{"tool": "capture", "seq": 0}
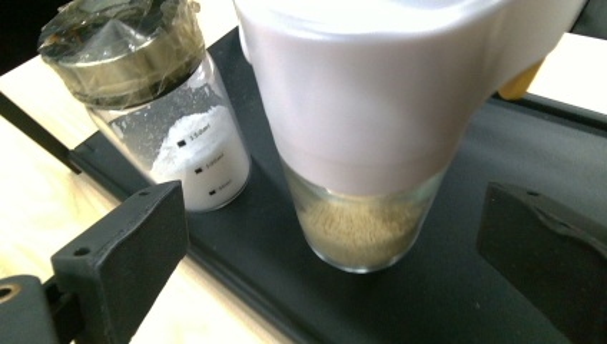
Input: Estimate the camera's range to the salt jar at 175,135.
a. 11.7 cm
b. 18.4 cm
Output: a
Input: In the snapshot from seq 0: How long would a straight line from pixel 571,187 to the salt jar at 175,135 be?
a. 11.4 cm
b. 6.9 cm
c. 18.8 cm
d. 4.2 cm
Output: c
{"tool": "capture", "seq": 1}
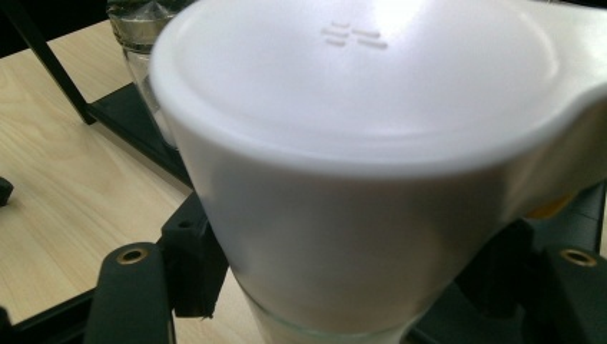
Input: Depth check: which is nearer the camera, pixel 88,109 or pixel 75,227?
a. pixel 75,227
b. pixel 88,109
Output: a
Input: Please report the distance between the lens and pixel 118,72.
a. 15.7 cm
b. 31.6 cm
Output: b
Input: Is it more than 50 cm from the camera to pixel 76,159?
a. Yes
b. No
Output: b
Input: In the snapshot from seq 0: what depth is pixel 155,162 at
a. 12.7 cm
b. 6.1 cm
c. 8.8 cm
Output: a
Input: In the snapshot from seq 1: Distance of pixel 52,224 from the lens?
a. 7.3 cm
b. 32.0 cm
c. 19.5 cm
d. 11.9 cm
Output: c
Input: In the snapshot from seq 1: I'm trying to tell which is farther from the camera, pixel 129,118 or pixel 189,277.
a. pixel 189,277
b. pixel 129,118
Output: b
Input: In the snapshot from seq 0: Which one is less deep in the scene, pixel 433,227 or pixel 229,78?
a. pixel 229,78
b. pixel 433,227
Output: b
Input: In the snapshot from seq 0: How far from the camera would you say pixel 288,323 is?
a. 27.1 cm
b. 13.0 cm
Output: b
